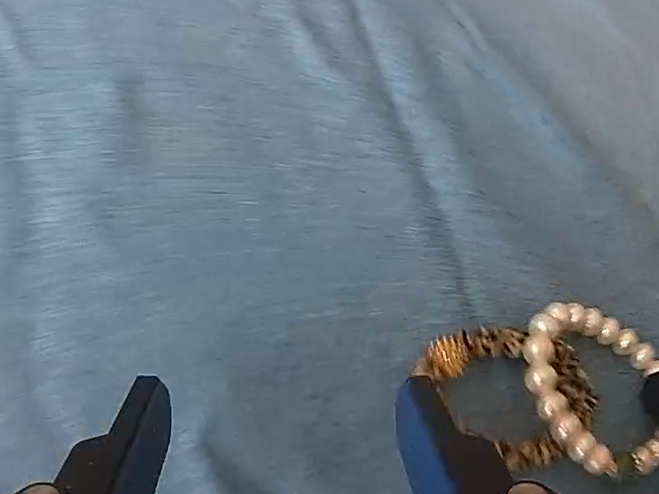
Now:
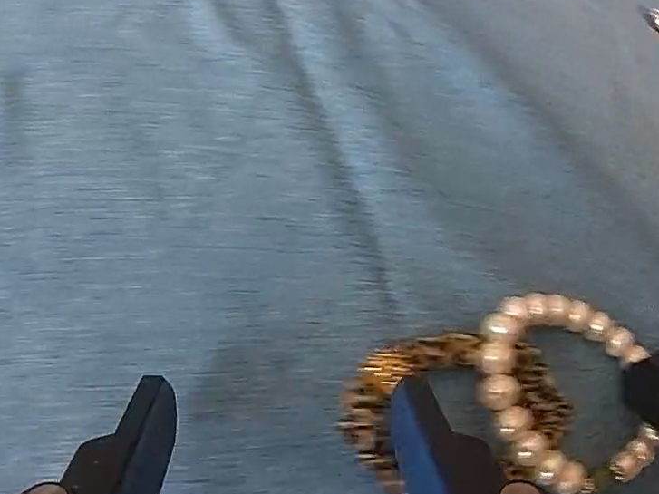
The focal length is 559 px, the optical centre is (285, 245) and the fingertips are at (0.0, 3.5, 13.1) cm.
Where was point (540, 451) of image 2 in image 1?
[574, 431]
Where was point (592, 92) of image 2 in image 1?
[634, 131]
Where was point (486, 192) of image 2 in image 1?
[546, 216]
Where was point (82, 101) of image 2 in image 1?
[197, 112]
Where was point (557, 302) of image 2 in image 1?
[592, 314]
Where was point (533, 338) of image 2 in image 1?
[569, 339]
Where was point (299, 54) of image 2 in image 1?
[388, 85]
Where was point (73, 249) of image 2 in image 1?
[198, 244]
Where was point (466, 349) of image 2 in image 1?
[513, 342]
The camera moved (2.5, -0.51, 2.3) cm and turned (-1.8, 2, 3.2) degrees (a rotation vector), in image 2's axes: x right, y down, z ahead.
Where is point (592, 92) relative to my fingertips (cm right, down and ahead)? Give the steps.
Match in image 1: (634, 131)
Lens distortion: too large to triangulate
Estimated depth ≈ 21.1 cm
Right of the camera ≈ 13.4 cm
Down from the camera ≈ -6.7 cm
From the fingertips = (right, down, depth) − fingertips = (13.4, -6.7, 21.1) − (0.0, 3.5, 13.1) = (13.4, -10.2, 8.0) cm
Would the fingertips close on that exact spot? no
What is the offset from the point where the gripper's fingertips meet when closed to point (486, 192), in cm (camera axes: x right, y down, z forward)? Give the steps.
Match in image 1: (546, 216)
Lens distortion: too large to triangulate
Estimated depth ≈ 17.4 cm
Right of the camera ≈ 6.6 cm
Down from the camera ≈ -1.7 cm
From the fingertips = (right, down, depth) − fingertips = (6.6, -1.7, 17.4) − (0.0, 3.5, 13.1) = (6.6, -5.2, 4.3) cm
Would the fingertips close on that exact spot? no
